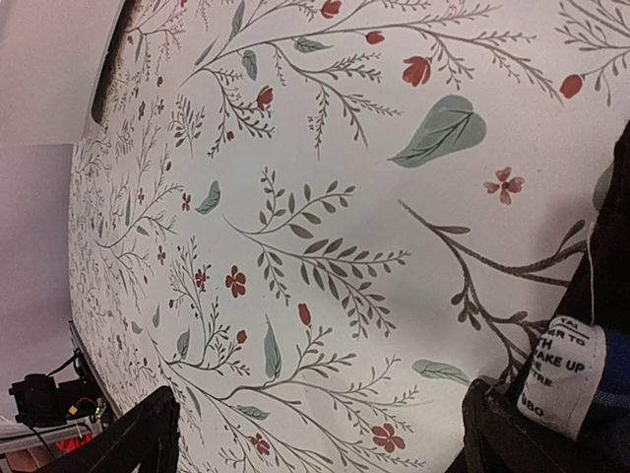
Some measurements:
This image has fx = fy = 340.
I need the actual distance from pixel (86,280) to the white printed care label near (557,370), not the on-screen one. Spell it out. Twenty-one inches.
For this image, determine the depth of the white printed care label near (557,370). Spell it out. Two inches.
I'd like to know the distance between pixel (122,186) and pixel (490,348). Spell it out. Thirteen inches.
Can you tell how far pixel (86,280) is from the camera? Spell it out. Seventeen inches.
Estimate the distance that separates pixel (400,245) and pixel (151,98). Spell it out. Ten inches.
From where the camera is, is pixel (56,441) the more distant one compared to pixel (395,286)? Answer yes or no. Yes.
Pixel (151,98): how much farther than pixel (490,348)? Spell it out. Six inches.
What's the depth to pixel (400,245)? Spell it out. Four inches.
